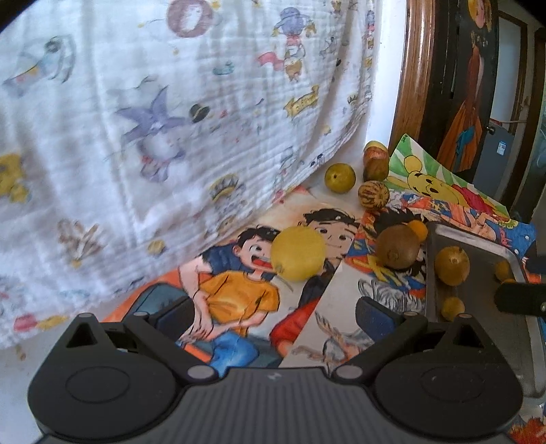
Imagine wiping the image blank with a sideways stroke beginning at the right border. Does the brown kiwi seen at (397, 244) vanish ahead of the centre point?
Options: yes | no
yes

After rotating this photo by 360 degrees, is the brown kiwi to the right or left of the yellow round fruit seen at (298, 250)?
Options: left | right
right

